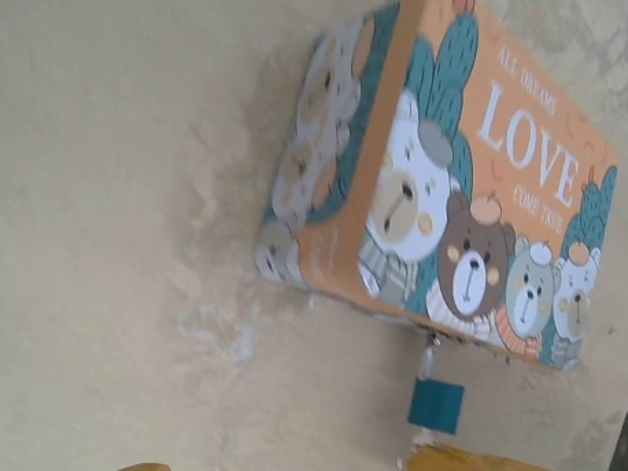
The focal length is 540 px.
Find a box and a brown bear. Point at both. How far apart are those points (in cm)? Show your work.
Box: pixel (442, 196), depth ≈ 20.9 cm
Brown bear: pixel (475, 248), depth ≈ 22.5 cm
Gap in the image plane ≈ 2.6 cm
Depth gap = 22.5 − 20.9 = 1.6 cm
Straight-line distance = √(gap in the image plane² + depth gap²) = √(2.6² + 1.6²) = 3.1 cm
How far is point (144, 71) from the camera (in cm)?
20.7
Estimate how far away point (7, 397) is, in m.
0.188
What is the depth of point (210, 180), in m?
0.228
